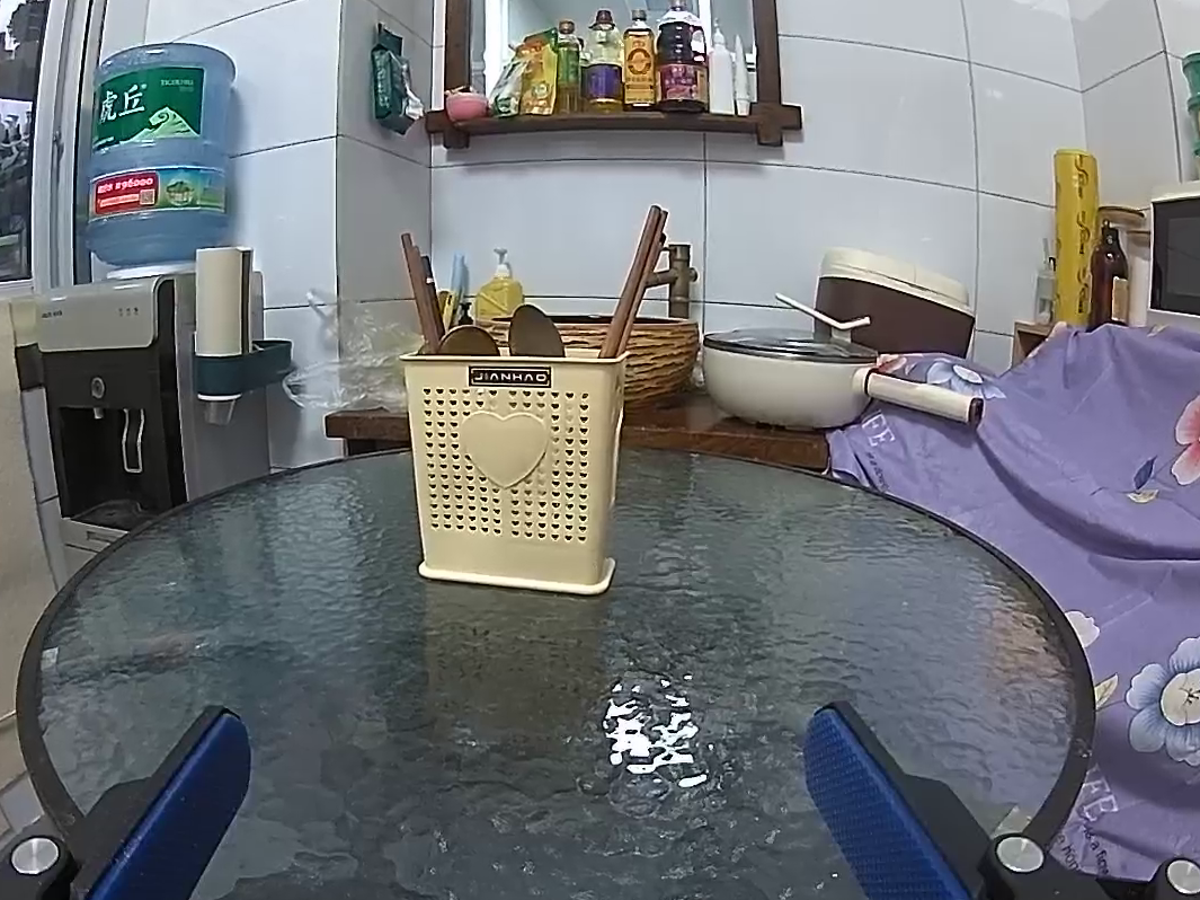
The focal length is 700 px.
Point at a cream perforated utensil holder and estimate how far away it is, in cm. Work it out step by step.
Location: (515, 443)
Endpoints: (512, 585), (513, 357)
Size in pixels = √((513 - 512)² + (585 - 357)²) = 228 px
True size ≈ 15.5 cm
Distance = focal length · true size / size in pixels = 700 · 15.5 / 228 = 47.6 cm
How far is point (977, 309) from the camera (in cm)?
117.4
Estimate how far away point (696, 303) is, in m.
1.344
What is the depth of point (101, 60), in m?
0.978
